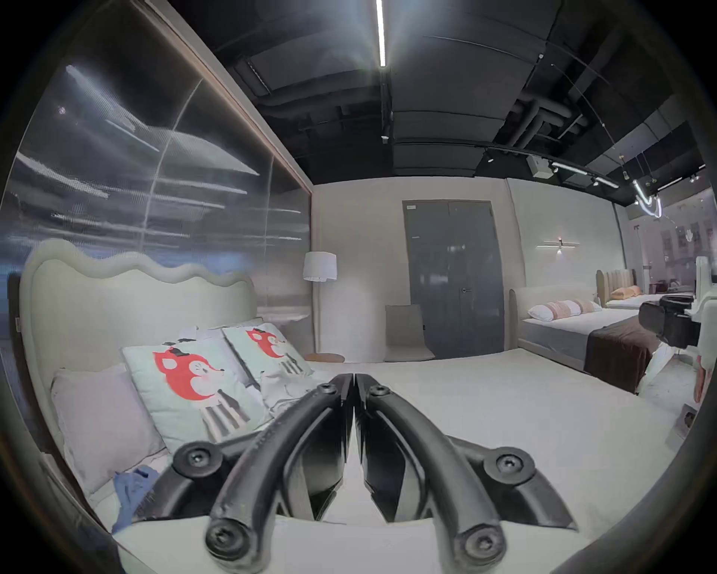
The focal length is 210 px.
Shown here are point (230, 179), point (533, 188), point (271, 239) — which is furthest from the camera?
point (533, 188)

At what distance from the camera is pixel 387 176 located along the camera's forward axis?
117.72 inches

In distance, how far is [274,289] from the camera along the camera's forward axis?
6.517 ft

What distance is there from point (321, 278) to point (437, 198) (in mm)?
2093

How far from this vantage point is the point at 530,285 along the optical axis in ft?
8.520

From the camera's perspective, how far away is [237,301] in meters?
1.283

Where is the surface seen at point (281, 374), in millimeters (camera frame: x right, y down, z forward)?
(-341, 385, 846)

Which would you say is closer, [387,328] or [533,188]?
[387,328]

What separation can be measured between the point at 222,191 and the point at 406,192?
2528mm

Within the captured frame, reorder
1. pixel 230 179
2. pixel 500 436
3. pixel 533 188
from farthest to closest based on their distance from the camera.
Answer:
pixel 533 188 → pixel 230 179 → pixel 500 436

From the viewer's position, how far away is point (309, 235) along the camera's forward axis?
3.010m

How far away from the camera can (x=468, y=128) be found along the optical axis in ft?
5.857

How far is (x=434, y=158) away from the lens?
2.500 meters

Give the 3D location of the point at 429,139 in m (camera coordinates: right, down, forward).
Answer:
(0.865, -1.803, 2.099)

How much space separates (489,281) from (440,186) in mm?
1611

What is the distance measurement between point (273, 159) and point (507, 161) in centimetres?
376.2

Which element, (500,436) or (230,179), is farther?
(230,179)

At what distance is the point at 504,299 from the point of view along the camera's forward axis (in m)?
2.682

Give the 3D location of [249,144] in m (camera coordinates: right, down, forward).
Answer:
(-1.009, -1.311, 1.501)

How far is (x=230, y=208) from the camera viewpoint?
1.339 m

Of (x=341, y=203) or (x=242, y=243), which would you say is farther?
(x=341, y=203)

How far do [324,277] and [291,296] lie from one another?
443mm

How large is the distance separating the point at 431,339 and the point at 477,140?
274.2 centimetres
